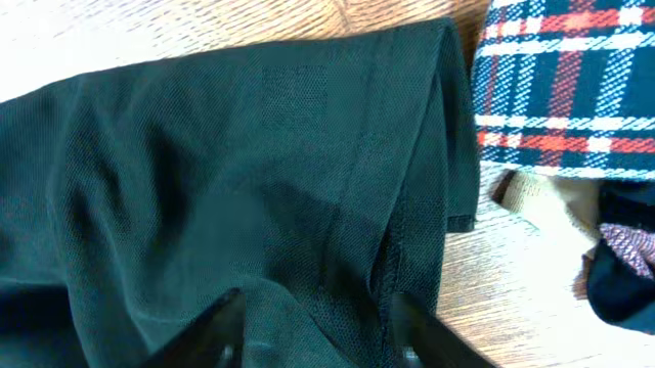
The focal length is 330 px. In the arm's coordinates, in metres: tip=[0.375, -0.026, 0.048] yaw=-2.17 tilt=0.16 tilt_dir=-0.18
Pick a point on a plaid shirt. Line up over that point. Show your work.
Plaid shirt: at (563, 81)
Going straight down, the gripper lands at: (328, 259)
Offset right in the image ≈ 0.071 m
Offset up in the image ≈ 0.062 m
Image right, in the arm's axes = (cos(yaw), sin(yaw)) = (cos(-2.17), sin(-2.17)) = (-0.564, -0.826)
Image up, in the arm's axes = (-sin(yaw), cos(yaw)) = (0.826, -0.564)
Move = offset right · image right + offset up · image up = 0.071 · (-0.564, -0.826) + 0.062 · (0.826, -0.564) = (0.011, -0.094) m
Goal = tip + move = (0.375, -0.026) + (0.011, -0.094) = (0.386, -0.120) m
Distance to move = √(0.011² + (-0.094)²) = 0.095 m
Lined up before the move (within 0.02 m)? 0.095 ≥ 0.02, so no
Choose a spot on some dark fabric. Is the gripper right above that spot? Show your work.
Dark fabric: at (258, 169)
Going straight down, the gripper lands at: (328, 259)
Offset right in the image ≈ -0.028 m
Offset up in the image ≈ 0.029 m
Image right, in the arm's axes = (cos(yaw), sin(yaw)) = (cos(-2.17), sin(-2.17)) = (-0.564, -0.826)
Image up, in the arm's axes = (-sin(yaw), cos(yaw)) = (0.826, -0.564)
Move = offset right · image right + offset up · image up = -0.028 · (-0.564, -0.826) + 0.029 · (0.826, -0.564) = (0.040, 0.007) m
Goal = tip + move = (0.375, -0.026) + (0.040, 0.007) = (0.415, -0.019) m
Distance to move = √(0.040² + 0.007²) = 0.041 m
Lined up (within 0.02 m)? 0.041 ≥ 0.02, so no
